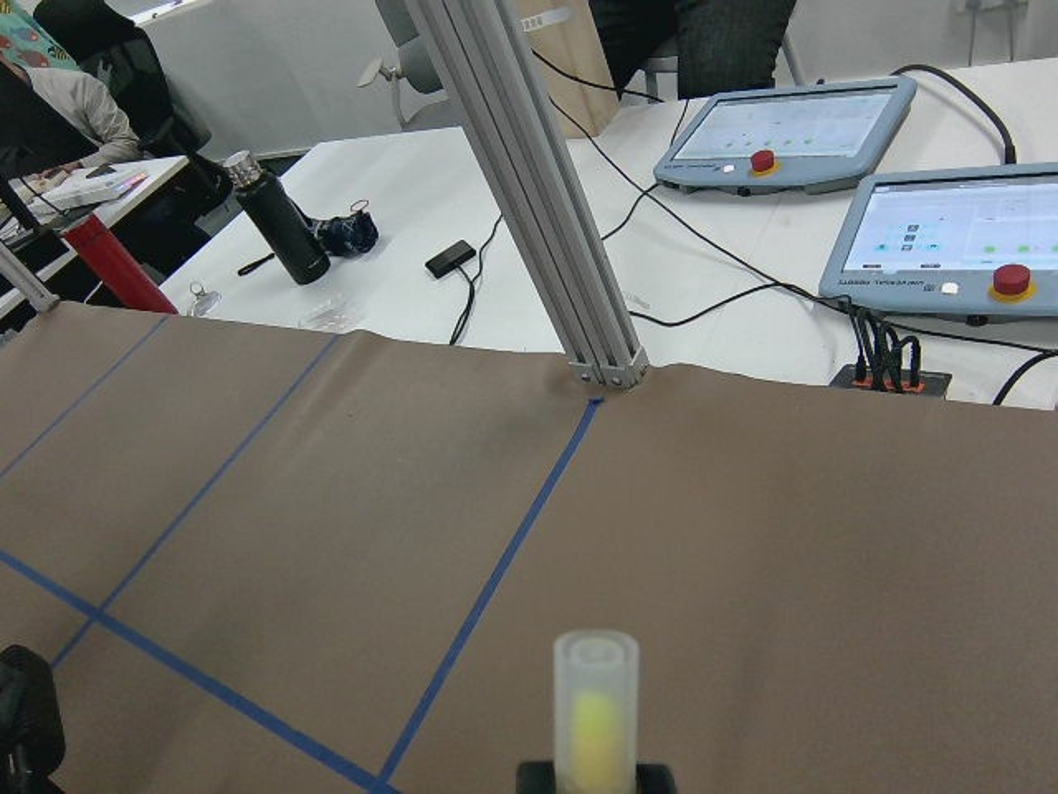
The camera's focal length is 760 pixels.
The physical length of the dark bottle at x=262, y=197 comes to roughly 231 mm.
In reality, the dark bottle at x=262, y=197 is 69 mm wide.
